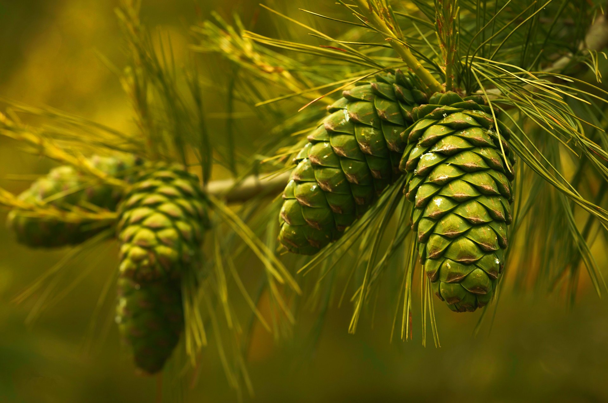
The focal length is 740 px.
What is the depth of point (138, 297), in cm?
50.4
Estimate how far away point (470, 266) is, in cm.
34.6
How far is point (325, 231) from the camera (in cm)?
39.6
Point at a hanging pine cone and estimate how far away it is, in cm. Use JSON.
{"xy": [460, 196], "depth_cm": 35.1}
